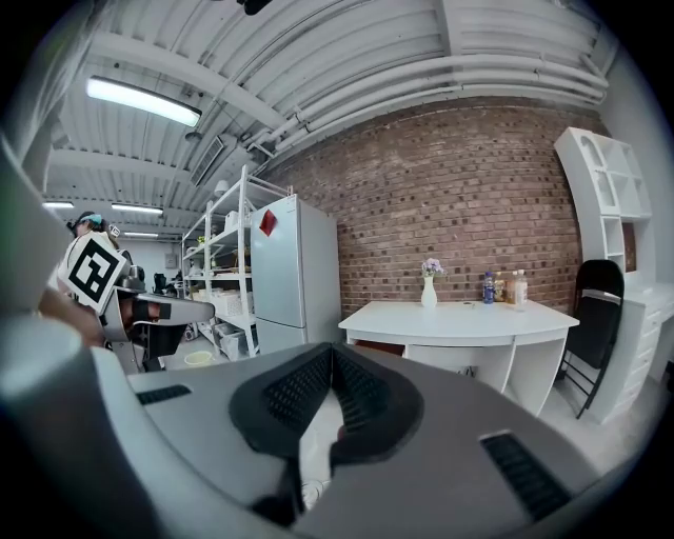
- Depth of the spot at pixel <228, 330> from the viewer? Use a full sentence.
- The spot at pixel <228, 330> appears at a camera distance of 1457 mm.
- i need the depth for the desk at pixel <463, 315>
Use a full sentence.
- From where the picture was taken, the desk at pixel <463, 315> is about 710 mm away.
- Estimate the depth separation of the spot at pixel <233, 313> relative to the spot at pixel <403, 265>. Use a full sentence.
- The distance from the camera to the spot at pixel <233, 313> exceeds that to the spot at pixel <403, 265> by 236 mm.
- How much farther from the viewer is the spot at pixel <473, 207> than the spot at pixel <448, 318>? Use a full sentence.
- The spot at pixel <473, 207> is more remote from the camera than the spot at pixel <448, 318> by 184 mm.
